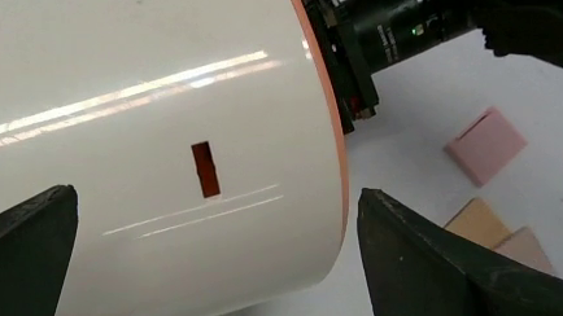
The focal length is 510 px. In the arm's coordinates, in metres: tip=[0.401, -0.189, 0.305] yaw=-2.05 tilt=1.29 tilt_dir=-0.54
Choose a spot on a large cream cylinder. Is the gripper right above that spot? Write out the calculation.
Large cream cylinder: at (108, 60)
Where the gripper would land: (191, 238)
Offset right in the image: about -0.038 m
Offset up in the image: about 0.062 m
Image right, in the arm's axes = (cos(yaw), sin(yaw)) = (cos(-2.05), sin(-2.05)) = (-0.461, -0.887)
Image up, in the arm's axes = (-sin(yaw), cos(yaw)) = (0.887, -0.461)
Move = offset right * image right + offset up * image up = -0.038 * (-0.461, -0.887) + 0.062 * (0.887, -0.461) = (0.073, 0.005) m
Goal = tip + move = (0.401, -0.189) + (0.073, 0.005) = (0.474, -0.184) m
Length of the move = sqrt(0.073^2 + 0.005^2) = 0.073 m
Lined up (within 0.02 m)? 0.073 >= 0.02, so no
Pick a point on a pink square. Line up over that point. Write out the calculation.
Pink square: at (489, 143)
Where the gripper would land: (191, 238)
Offset right in the image: about 0.317 m
Offset up in the image: about 0.151 m
Image right, in the arm's axes = (cos(yaw), sin(yaw)) = (cos(-2.05), sin(-2.05)) = (-0.461, -0.887)
Image up, in the arm's axes = (-sin(yaw), cos(yaw)) = (0.887, -0.461)
Move = offset right * image right + offset up * image up = 0.317 * (-0.461, -0.887) + 0.151 * (0.887, -0.461) = (-0.012, -0.351) m
Goal = tip + move = (0.401, -0.189) + (-0.012, -0.351) = (0.389, -0.540) m
Length of the move = sqrt((-0.012)^2 + (-0.351)^2) = 0.351 m
Lined up before the move (within 0.02 m)? 0.351 >= 0.02, so no
